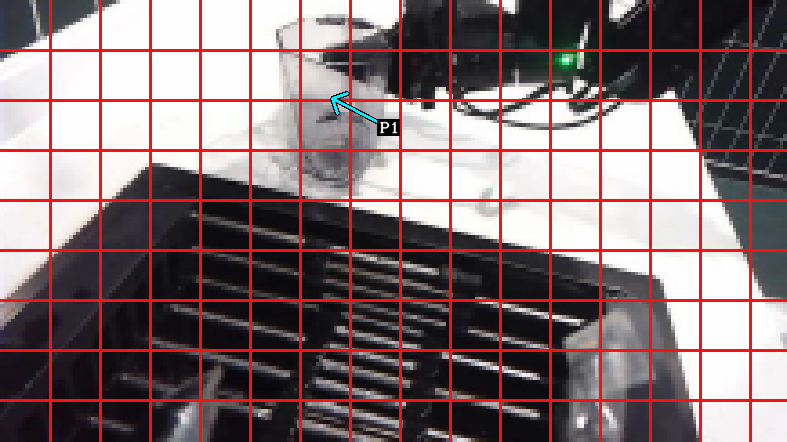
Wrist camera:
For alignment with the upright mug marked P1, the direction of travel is left.
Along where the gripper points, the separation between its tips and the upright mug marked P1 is 33 centimeters.
